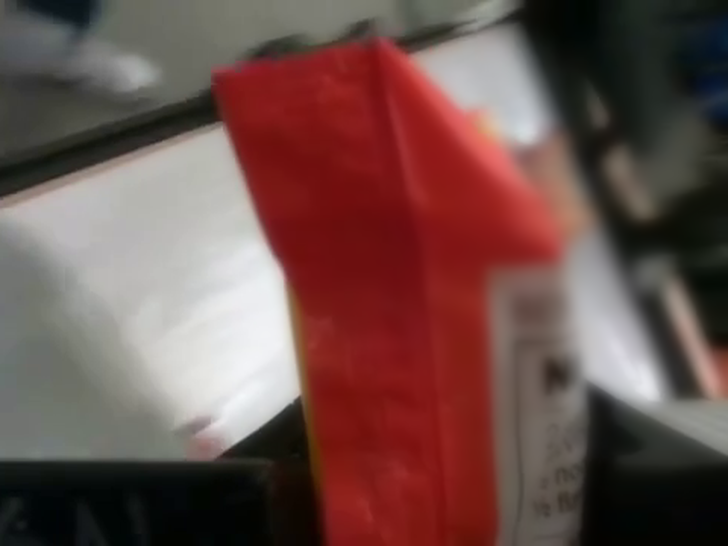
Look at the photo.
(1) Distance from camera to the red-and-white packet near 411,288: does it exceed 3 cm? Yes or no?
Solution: Yes.
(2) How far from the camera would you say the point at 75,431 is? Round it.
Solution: Roughly 26 cm.
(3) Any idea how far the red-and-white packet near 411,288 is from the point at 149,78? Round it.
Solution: Roughly 123 cm.
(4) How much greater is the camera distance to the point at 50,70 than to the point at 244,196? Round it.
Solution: Roughly 63 cm.
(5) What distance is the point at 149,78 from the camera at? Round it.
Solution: Roughly 110 cm.
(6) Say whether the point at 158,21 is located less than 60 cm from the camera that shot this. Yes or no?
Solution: No.
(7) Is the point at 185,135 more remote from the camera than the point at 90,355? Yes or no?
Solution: Yes.
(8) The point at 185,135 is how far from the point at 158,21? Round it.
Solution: Roughly 108 cm.
